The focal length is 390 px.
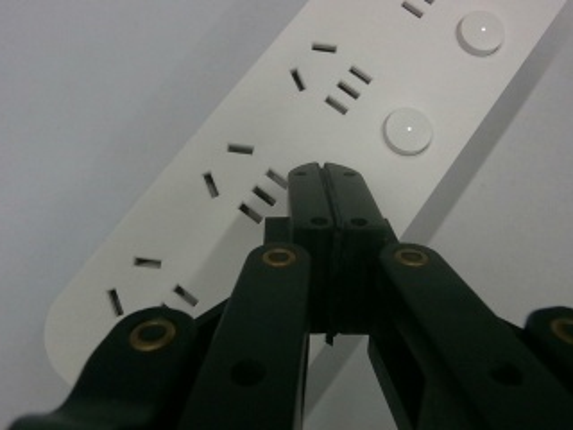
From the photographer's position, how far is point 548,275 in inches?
5.56

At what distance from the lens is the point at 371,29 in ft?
0.408

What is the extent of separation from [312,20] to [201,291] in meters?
0.091

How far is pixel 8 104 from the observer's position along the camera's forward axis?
0.498 feet

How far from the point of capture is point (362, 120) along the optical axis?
0.119m

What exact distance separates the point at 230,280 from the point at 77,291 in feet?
0.140

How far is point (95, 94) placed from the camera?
0.153 metres

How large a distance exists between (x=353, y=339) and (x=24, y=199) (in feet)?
0.430

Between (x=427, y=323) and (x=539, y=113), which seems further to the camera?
(x=539, y=113)

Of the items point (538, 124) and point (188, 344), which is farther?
point (538, 124)

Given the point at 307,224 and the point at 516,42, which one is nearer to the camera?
the point at 307,224

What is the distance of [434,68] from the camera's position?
12.2cm

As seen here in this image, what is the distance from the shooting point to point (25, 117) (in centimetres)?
15.1

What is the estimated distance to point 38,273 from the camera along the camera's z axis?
140 mm

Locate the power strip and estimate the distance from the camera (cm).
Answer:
(308, 126), 11.9 cm

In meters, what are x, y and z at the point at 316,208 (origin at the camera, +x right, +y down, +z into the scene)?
(0.007, -0.001, 0.086)

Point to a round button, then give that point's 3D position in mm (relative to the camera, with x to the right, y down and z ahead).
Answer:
(407, 131), at (37, -25, 118)

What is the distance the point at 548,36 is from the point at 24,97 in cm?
21.4

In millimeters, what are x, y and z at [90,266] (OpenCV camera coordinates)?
(-56, 15, 111)
